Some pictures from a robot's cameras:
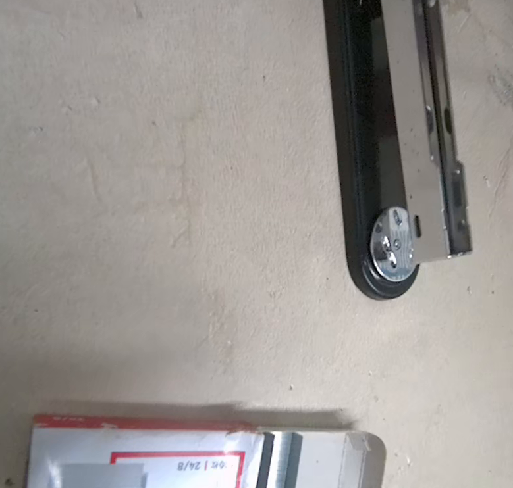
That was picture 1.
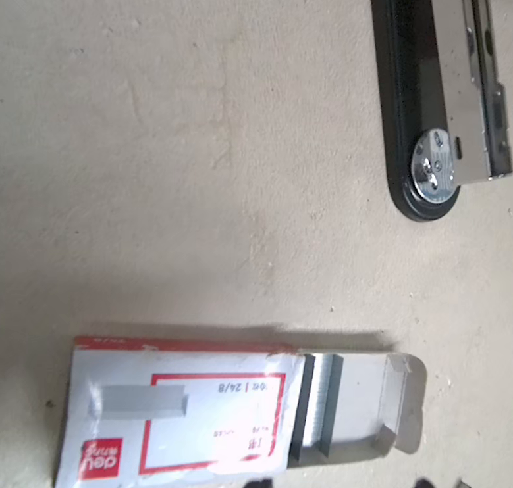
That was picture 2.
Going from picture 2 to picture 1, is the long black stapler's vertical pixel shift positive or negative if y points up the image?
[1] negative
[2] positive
[1] negative
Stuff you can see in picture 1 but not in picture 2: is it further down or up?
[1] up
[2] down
[1] up
